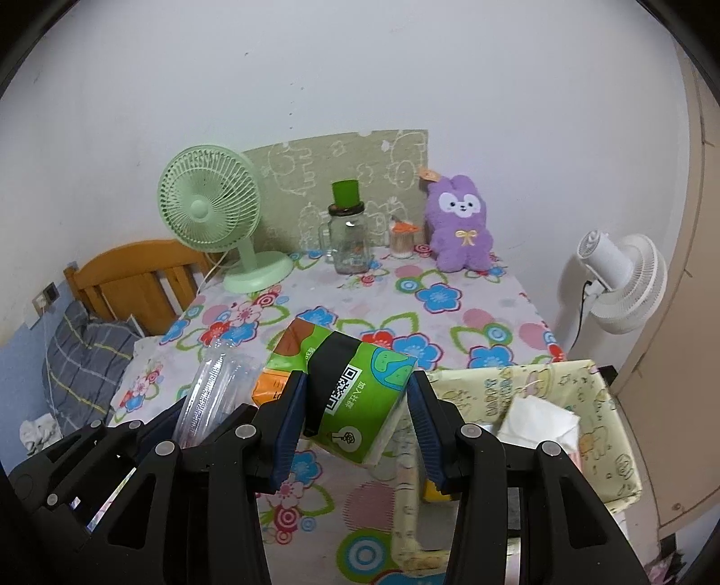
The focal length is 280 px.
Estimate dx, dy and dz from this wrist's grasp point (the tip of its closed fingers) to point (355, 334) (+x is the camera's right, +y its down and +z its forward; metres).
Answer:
(-0.005, 0.003, 0.294)

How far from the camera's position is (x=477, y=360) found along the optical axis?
35.1 cm

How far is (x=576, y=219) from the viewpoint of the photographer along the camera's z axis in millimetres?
573

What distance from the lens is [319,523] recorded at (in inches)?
8.07

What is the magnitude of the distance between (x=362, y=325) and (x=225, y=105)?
1.987 feet

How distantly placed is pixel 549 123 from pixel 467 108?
224 millimetres

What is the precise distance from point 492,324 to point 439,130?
0.432 metres

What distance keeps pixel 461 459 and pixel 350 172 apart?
0.625 meters

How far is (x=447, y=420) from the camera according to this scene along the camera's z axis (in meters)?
0.083

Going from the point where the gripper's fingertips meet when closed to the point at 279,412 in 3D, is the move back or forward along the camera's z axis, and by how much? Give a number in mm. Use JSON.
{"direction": "back", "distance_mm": 42}

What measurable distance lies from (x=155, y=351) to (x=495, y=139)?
0.858 m

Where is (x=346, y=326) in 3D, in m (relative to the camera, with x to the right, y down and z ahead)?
(-0.018, 0.028, 0.441)

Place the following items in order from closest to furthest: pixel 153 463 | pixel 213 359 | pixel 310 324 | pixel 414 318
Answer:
1. pixel 153 463
2. pixel 213 359
3. pixel 310 324
4. pixel 414 318

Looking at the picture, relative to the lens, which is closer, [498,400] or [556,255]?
[498,400]

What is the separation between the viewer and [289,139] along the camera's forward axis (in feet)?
1.760

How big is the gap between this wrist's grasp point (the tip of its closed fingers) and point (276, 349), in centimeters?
4.6

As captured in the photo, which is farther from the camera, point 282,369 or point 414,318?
point 414,318

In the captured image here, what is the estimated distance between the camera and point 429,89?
44.8 cm

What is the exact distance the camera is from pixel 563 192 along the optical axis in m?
0.539

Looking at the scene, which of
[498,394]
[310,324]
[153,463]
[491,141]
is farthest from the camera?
[491,141]

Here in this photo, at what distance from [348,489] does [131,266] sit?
37.42 inches

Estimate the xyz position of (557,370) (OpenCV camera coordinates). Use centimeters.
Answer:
(18.5, 5.8, 20.4)

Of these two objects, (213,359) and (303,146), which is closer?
(213,359)

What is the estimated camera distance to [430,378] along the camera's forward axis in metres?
0.219

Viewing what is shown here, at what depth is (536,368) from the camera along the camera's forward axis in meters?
0.208

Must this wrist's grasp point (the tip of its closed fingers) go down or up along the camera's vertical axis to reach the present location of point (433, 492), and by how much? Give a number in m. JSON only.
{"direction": "down", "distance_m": 0.122}

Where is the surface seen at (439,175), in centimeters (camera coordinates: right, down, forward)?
(18.4, -29.9, 55.6)
